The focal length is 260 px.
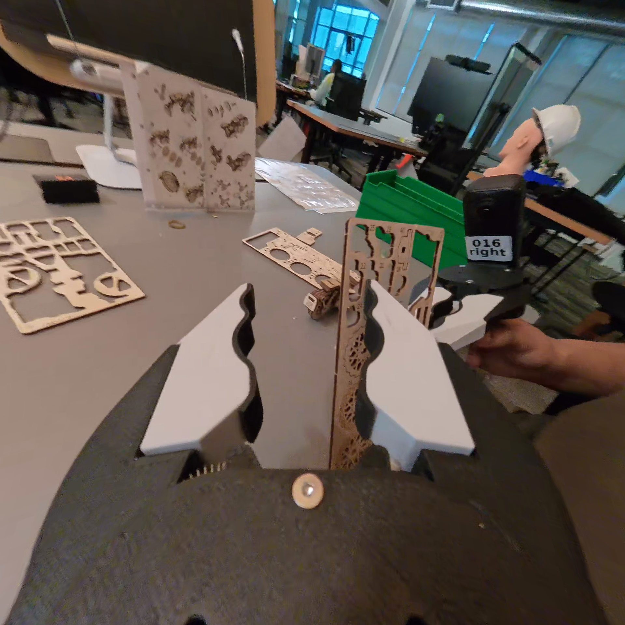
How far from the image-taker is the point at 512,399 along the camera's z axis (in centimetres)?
144.1

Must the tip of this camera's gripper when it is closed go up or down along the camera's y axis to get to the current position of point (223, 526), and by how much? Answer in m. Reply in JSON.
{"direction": "down", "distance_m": 0.052}

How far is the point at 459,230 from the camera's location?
0.482 m

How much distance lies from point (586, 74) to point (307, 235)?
718.8 cm

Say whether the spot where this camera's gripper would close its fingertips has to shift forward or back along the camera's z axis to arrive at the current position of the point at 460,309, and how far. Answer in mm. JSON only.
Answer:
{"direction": "forward", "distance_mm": 64}

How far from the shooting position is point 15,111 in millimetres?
2016

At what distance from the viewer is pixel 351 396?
0.515ft

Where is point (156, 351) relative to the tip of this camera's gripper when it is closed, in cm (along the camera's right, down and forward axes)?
(-13.6, 4.8, 7.6)

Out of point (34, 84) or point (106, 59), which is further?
point (34, 84)

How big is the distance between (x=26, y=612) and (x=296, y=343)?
24.6 centimetres

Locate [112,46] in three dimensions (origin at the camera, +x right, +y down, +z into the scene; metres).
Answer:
(-0.236, -0.313, 0.308)

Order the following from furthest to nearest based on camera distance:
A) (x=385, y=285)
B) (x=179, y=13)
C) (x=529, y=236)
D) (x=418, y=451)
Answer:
(x=529, y=236) > (x=179, y=13) > (x=385, y=285) > (x=418, y=451)

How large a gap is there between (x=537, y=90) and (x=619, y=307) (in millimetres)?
5796

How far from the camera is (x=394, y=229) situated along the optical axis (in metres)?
0.152

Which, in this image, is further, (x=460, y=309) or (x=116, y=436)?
(x=460, y=309)

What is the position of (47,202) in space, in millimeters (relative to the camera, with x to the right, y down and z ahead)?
(-327, -135, 324)

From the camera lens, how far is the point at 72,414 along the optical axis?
0.177 m

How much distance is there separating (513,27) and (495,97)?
638.8 centimetres

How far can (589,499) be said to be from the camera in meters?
0.190

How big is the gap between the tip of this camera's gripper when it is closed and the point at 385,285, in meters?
0.047

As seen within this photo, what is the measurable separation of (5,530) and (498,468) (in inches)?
8.84

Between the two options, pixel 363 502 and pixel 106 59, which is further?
pixel 106 59

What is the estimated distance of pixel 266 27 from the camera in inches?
16.27

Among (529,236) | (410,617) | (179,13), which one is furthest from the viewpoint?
(529,236)

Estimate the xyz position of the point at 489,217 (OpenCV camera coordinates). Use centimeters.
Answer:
(16.0, -8.6, 23.6)

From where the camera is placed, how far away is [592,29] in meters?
3.916

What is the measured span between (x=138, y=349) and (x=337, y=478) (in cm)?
23.1
